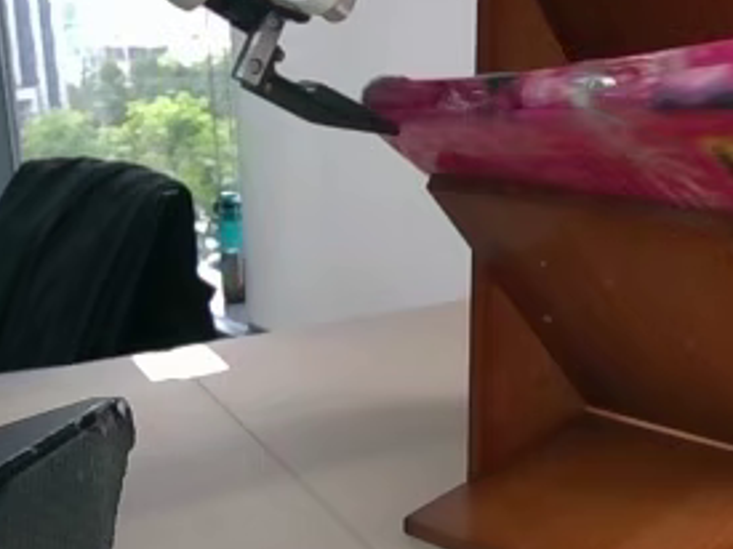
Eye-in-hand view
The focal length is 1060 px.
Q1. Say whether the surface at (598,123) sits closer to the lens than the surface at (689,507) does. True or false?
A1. true

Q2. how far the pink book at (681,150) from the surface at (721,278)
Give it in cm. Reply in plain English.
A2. The distance of the pink book at (681,150) from the surface at (721,278) is about 8.2 cm.

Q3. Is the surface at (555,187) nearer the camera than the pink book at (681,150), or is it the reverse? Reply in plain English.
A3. Of the surface at (555,187) and the pink book at (681,150), the lower depth value goes to the pink book at (681,150).

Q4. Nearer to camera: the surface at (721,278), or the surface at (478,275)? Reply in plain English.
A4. Between the surface at (721,278) and the surface at (478,275), the one more in the foreground is the surface at (721,278).

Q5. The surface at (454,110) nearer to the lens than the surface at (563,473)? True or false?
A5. true

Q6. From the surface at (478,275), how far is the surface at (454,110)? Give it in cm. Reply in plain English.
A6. The 3D distance between the surface at (478,275) and the surface at (454,110) comes to 14.6 cm.

